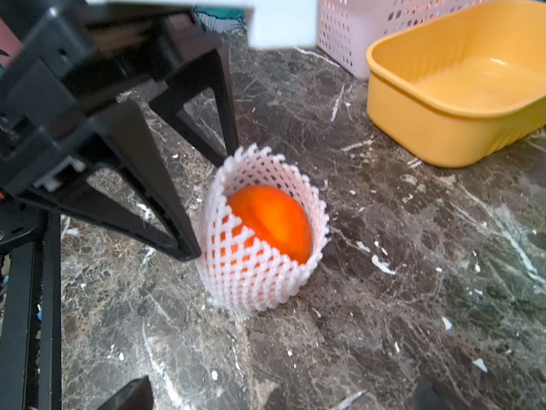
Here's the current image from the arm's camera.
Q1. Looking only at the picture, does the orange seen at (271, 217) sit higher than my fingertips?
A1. Yes.

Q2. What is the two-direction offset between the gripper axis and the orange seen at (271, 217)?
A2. Shift 0.7 centimeters left and 2.5 centimeters up.

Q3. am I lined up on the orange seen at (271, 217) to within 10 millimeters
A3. no

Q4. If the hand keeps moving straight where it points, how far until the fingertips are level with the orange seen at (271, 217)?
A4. Something like 9.2 centimeters.

